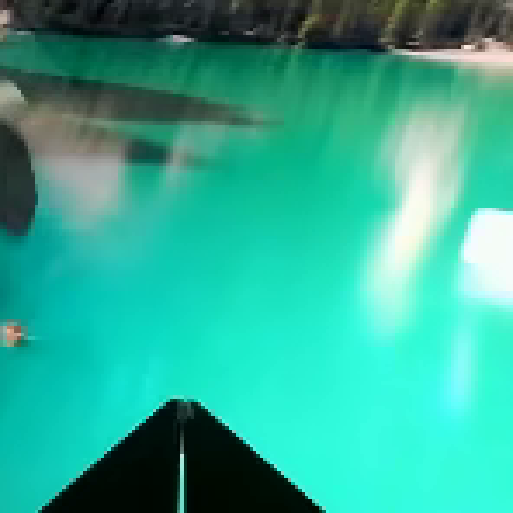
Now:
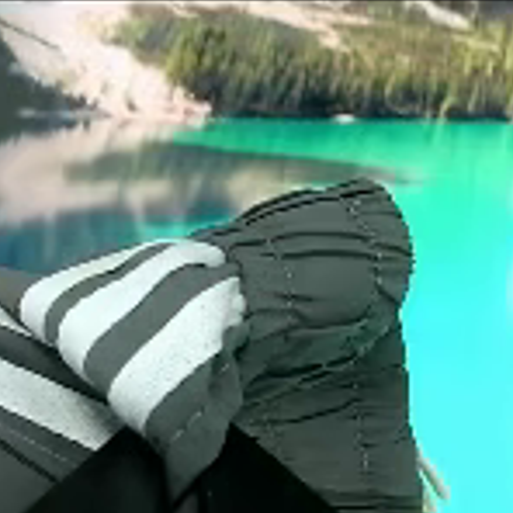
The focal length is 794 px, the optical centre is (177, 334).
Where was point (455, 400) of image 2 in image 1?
[308, 422]
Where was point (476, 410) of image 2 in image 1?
[334, 438]
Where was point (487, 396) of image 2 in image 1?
[348, 420]
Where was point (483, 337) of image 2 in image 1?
[350, 342]
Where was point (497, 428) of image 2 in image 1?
[358, 463]
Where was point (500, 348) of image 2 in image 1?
[370, 357]
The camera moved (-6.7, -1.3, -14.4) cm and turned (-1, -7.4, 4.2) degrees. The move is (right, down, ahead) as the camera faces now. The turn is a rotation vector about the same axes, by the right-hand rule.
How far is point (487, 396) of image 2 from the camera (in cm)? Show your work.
Match in image 1: (348, 420)
Lens distortion: small
With the camera's turn undone = (348, 420) rotated by (1, 7.4, -4.2) degrees = (464, 392)
Shift in x = 464 - 487 = -23 px
Pixels from centre = 464 - 177 = 287 px
Depth = (focal length * move right - pixels from centre * move ahead) / shift = (794 * (-6.7) - 287 * (-14.4)) / (-23) = (-5319.8 - (-4132.8)) / (-23) = -1187 / (-23) = 51.6 cm
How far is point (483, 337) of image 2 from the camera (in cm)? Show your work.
Match in image 1: (350, 342)
Lens distortion: small
With the camera's turn undone = (350, 342) rotated by (1, 7.4, -4.2) degrees = (461, 311)
Shift in y = 311 - 337 = -26 px
Pixels from centre = 311 - 334 = -23 px
Depth = (focal length * move down - pixels from centre * move ahead) / shift = (794 * (-1.3) - (-23) * (-14.4)) / (-26) = (-1032.2 - 331.2) / (-26) = -1363.4 / (-26) = 52.4 cm
